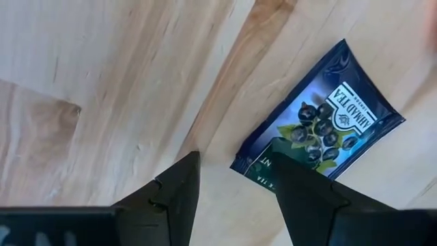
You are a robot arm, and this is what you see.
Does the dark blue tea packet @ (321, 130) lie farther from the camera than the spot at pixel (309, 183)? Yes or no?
yes

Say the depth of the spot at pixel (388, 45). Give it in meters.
That's 0.093 m.

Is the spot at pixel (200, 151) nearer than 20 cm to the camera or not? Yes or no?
yes

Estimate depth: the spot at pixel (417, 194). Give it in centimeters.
14.8 cm or so.

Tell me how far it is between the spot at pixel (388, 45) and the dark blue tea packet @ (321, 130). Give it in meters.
Straight line: 0.045 m.

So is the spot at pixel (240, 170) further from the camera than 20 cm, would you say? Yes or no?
no

